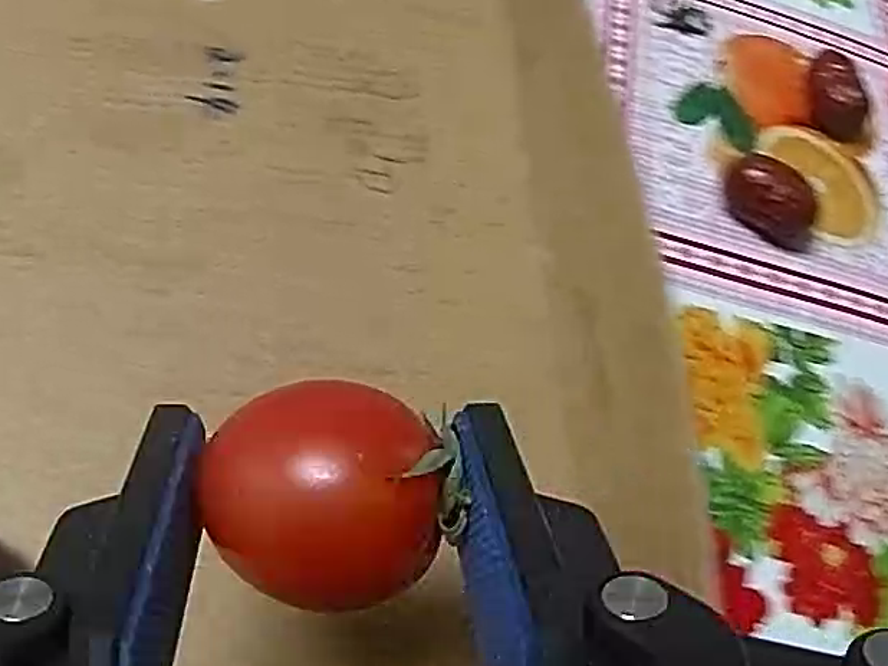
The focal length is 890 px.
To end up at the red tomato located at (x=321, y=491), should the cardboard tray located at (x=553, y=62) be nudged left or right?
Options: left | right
left

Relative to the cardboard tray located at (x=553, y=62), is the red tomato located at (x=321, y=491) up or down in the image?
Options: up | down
down

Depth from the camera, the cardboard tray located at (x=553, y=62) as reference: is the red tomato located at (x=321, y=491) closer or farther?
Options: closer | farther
closer

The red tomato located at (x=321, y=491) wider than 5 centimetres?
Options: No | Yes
No

